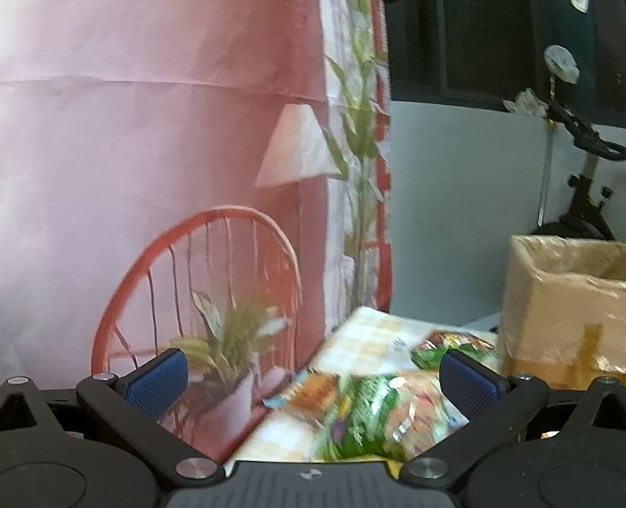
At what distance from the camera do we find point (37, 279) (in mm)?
248

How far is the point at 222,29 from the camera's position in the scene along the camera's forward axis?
1.290ft

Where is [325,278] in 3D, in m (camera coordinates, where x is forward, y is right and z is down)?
(0.756, 0.024, 0.046)

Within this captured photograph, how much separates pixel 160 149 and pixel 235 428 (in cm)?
38.9

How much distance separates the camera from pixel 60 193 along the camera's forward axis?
26.1 cm

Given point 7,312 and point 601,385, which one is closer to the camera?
point 601,385

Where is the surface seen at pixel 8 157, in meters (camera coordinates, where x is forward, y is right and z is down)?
(0.213, -0.219, -0.070)

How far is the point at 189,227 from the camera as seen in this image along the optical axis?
0.40 m

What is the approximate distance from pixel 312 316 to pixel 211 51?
490 mm

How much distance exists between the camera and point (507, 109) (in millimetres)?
1598

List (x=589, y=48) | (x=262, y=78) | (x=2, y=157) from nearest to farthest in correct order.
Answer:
(x=2, y=157) < (x=262, y=78) < (x=589, y=48)

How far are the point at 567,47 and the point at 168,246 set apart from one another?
2203mm

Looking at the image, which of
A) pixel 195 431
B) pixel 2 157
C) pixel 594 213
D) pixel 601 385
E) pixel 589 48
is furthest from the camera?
pixel 589 48

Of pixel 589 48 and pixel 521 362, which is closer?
pixel 521 362

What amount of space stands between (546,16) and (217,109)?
209.4 centimetres

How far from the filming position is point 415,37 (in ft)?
4.64

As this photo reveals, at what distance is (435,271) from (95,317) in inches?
55.98

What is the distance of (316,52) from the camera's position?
0.60 meters

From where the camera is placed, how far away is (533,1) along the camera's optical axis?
1.53m

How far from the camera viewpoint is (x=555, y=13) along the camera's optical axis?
60.28 inches

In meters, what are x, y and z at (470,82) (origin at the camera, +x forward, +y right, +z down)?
(1.539, 0.700, -0.767)

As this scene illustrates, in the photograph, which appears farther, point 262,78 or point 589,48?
point 589,48

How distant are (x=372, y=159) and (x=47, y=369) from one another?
792 millimetres
